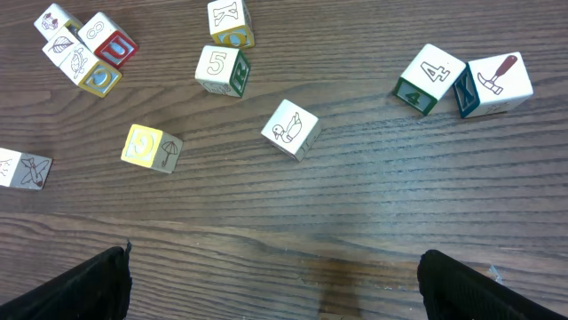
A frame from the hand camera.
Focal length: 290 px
Prompt: Give me the in-plane correction for aiming the gripper at the pale wooden cube at pixel [293, 128].
Response: Right 0.8 centimetres, up 0.7 centimetres.

Prompt: What is the current distance between the fingertips and the umbrella cube at pixel [153, 148]?
Response: 16.2 centimetres.

Prompt: Along the direction of approach, how far does the pale wooden cube at pixel [293, 128] lie ahead of the tips?
Response: 11.8 centimetres.

